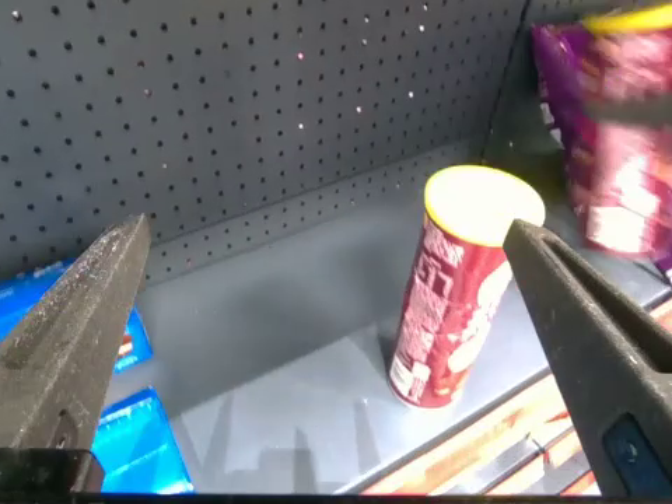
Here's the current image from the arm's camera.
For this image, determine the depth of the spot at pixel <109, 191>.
41.4 cm
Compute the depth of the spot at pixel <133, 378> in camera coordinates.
41.7 cm
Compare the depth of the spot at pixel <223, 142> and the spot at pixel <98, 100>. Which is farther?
the spot at pixel <223, 142>
